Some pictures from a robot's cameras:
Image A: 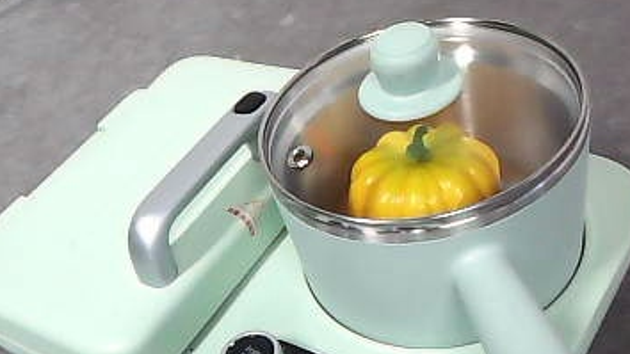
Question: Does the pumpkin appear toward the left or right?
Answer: right

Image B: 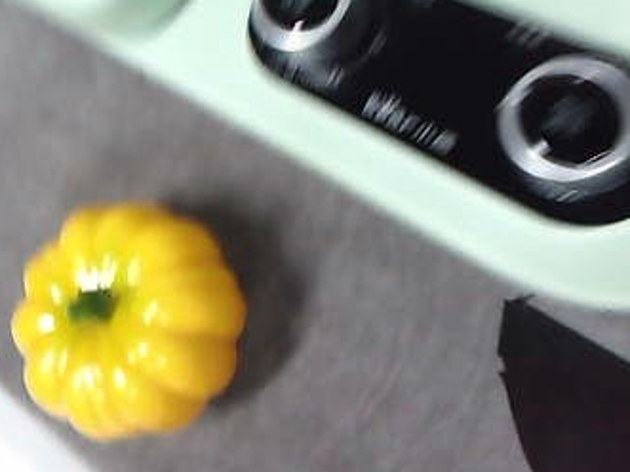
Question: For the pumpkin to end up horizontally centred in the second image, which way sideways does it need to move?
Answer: right

